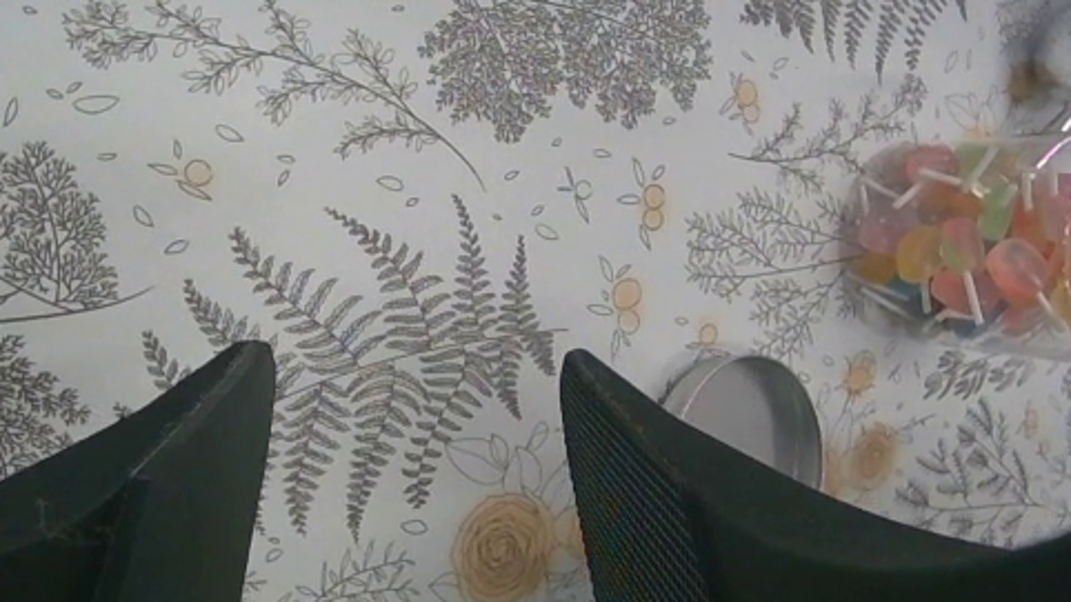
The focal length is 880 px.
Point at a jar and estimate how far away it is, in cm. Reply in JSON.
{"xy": [1001, 243], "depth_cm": 32.5}
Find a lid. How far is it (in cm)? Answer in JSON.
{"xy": [749, 398], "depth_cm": 34.0}
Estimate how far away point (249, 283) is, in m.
0.25
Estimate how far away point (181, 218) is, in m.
0.24
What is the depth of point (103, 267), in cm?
23.2
